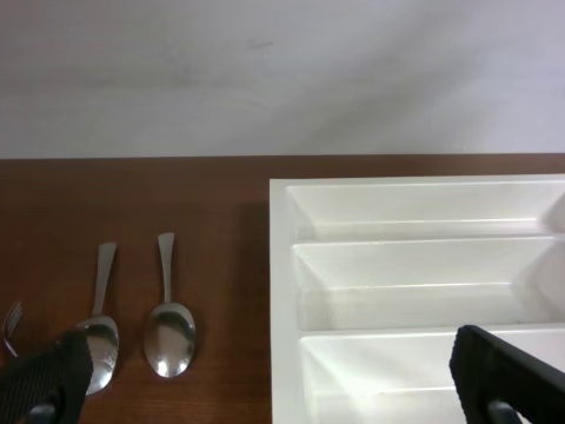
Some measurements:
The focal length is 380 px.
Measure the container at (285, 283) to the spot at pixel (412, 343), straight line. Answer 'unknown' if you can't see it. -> 9.8 cm.
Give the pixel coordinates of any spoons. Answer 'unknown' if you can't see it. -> (170, 333)
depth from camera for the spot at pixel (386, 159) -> 61.4 cm.
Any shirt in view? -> Nope.
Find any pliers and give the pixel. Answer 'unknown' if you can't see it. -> unknown
